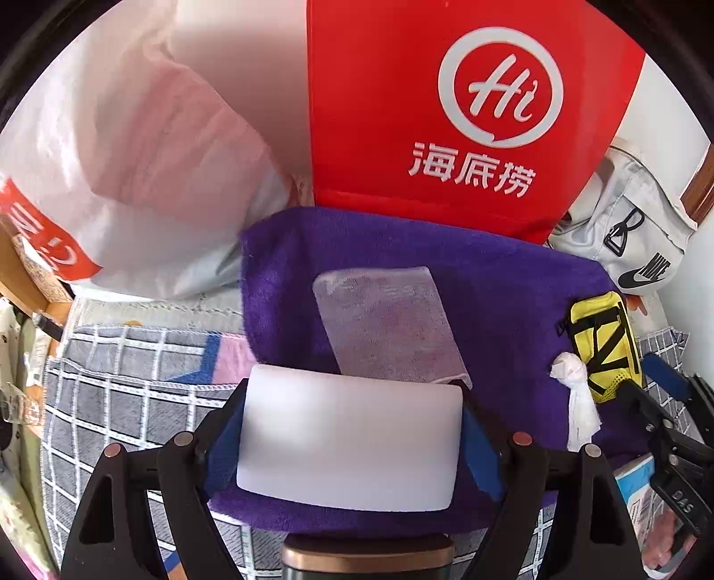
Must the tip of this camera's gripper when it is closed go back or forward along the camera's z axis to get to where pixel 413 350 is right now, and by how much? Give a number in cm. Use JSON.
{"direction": "forward", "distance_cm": 4.4}

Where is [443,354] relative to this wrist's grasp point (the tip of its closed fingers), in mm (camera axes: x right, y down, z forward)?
(60, -5, 43)

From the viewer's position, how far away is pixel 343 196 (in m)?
0.19

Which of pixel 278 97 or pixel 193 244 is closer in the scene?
pixel 193 244

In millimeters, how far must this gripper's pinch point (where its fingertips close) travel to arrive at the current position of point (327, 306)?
69

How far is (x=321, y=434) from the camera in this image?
0.09 m

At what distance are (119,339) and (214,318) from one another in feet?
0.31

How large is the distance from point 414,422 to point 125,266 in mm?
170

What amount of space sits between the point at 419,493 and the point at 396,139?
18.2 cm

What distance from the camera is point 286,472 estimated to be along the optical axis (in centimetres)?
8.0

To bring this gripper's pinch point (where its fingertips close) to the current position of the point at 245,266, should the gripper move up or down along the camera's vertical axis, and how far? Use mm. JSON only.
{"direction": "up", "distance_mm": 62}

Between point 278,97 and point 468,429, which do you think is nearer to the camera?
point 468,429

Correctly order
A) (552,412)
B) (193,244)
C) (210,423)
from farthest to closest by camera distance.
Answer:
1. (552,412)
2. (193,244)
3. (210,423)

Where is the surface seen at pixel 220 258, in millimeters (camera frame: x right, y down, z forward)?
(-88, -34, 165)

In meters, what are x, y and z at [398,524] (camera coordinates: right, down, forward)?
(0.022, 0.104, 0.101)

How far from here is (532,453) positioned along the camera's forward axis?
0.188 ft

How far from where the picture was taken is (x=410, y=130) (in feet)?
0.45

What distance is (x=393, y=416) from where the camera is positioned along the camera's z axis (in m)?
0.09

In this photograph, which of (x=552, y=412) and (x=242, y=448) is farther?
(x=552, y=412)

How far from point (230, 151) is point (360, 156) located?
0.08 m

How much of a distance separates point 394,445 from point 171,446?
71 mm

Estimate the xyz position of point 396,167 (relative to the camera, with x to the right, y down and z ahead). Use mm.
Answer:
(29, -96, 165)

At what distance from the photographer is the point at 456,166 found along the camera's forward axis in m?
0.16

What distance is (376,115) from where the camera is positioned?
0.430 feet

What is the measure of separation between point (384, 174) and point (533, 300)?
0.568 ft

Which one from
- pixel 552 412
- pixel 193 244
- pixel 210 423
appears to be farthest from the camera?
pixel 552 412

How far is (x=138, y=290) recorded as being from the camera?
5.90 inches
